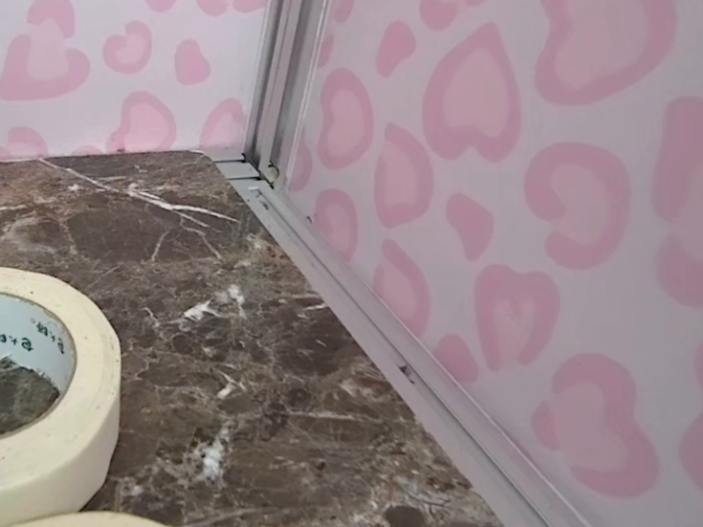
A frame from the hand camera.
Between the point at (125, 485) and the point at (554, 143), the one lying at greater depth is the point at (554, 143).
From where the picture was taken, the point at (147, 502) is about 9.4 in away.
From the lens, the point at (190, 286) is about 13.9 in away.
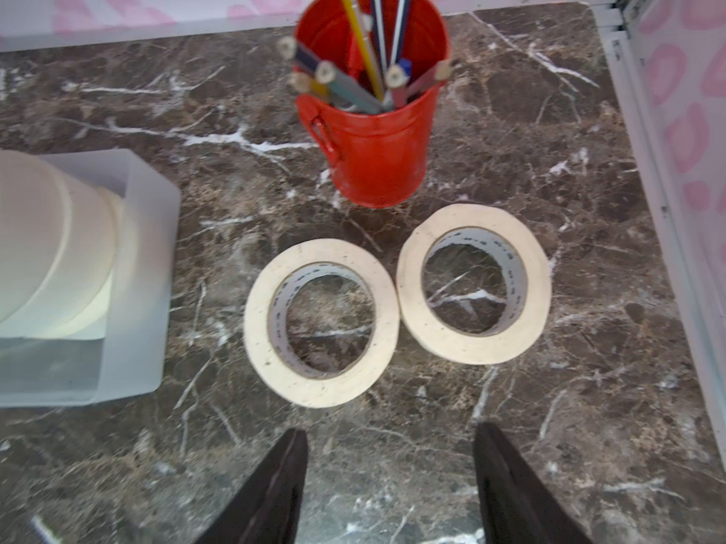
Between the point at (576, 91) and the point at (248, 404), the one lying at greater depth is the point at (576, 91).
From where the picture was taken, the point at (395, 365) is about 9.9 in away.
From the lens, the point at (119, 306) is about 8.8 in away.
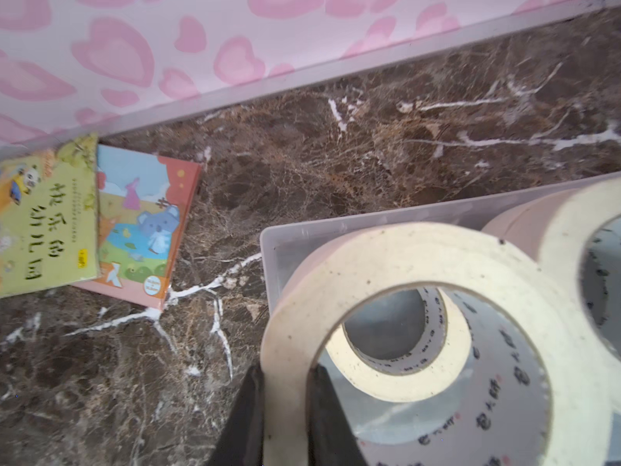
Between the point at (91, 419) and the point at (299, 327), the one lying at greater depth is the point at (91, 419).
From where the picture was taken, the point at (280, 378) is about 3.1 in away.
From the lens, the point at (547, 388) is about 3.6 in away.
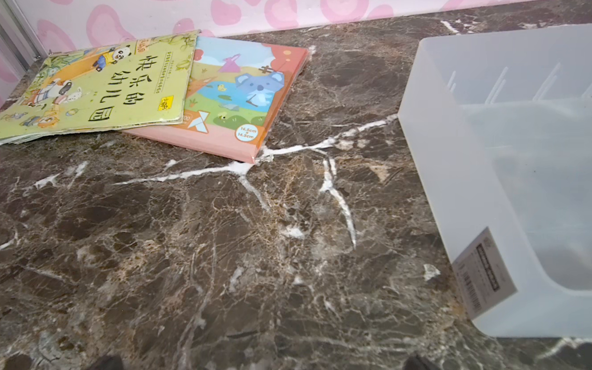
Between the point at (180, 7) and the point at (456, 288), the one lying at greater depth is the point at (180, 7).
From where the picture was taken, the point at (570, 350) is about 6.1 in away.
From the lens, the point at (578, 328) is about 5.7 in away.
